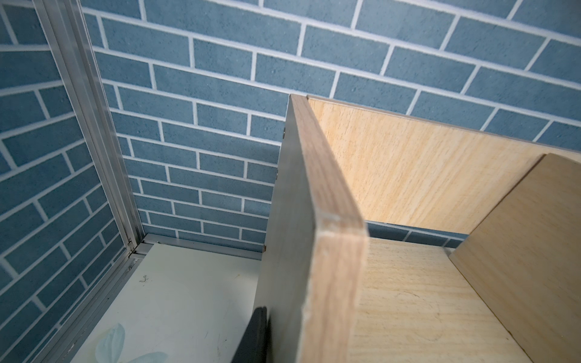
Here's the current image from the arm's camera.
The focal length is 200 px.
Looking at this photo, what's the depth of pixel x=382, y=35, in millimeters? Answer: Roughly 274 millimeters.
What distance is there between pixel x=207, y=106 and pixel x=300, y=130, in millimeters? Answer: They're about 307 millimeters apart.
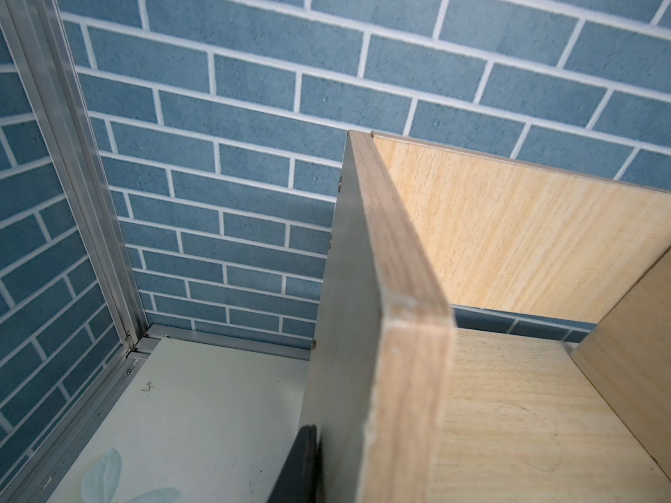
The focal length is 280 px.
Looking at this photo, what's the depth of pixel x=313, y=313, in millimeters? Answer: Roughly 471 millimeters.
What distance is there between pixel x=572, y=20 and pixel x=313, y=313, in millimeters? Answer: They're about 443 millimeters apart.
